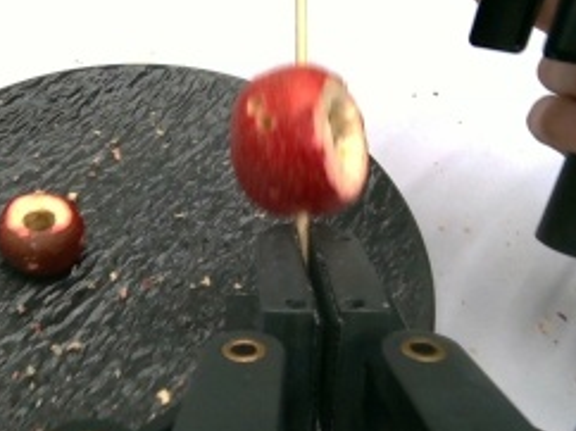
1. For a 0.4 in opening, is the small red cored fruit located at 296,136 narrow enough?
no
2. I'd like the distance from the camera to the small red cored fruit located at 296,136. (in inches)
The depth of the small red cored fruit located at 296,136 is 3.3 in.
